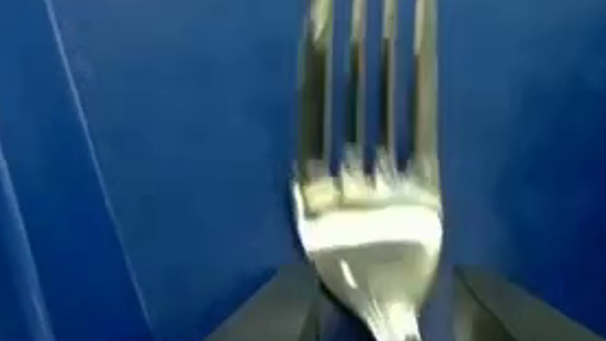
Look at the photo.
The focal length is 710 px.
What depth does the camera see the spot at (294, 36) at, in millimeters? 122 millimeters.
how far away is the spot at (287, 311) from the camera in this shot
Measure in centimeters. 8.6 centimeters.
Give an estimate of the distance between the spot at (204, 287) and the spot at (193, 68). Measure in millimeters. 35 millimeters.
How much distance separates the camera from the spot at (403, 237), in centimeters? 11.3 centimeters.
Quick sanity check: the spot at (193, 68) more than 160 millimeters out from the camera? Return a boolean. False
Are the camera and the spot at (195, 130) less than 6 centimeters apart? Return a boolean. False
